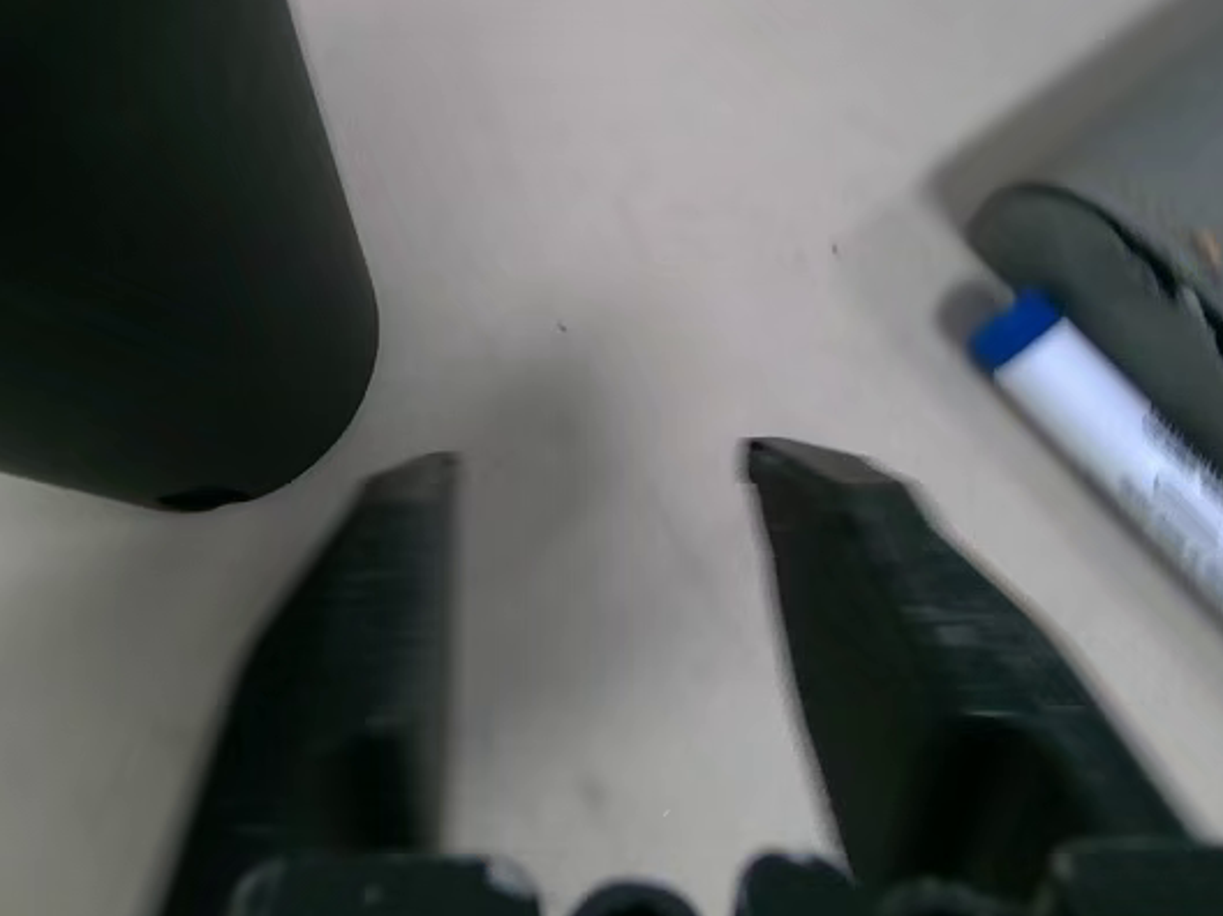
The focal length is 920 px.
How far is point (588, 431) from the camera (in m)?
0.156
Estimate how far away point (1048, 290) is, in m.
0.156
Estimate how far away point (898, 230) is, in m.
0.163
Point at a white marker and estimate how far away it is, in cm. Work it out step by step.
Pixel: (1050, 371)
Edge pixels: (1106, 493), (1170, 430)
Apparent size = sqrt((1170 - 1106)^2 + (493 - 430)^2) = 90 px
Real size ≈ 1.4 cm
Depth = focal length * real size / apparent size = 920 * 1.4 / 90 = 14.3 cm
